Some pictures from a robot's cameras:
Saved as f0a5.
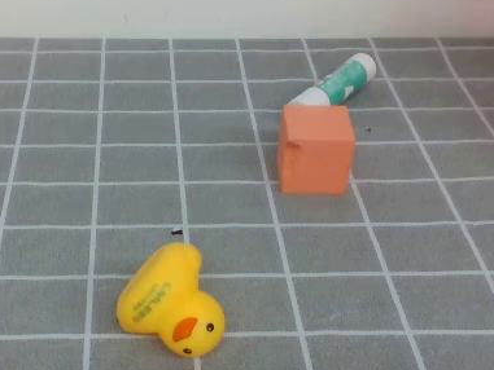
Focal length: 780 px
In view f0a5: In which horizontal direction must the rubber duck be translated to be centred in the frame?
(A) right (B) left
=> A
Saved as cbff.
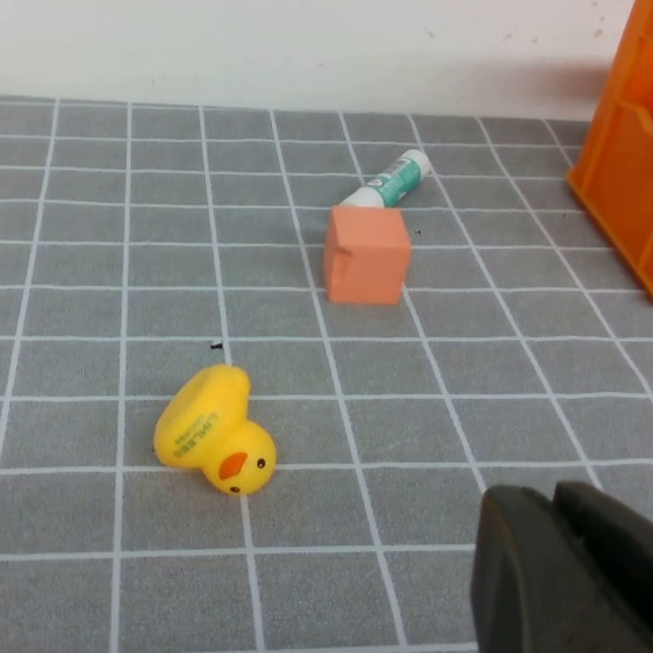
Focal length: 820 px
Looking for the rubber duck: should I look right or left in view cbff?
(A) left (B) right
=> A
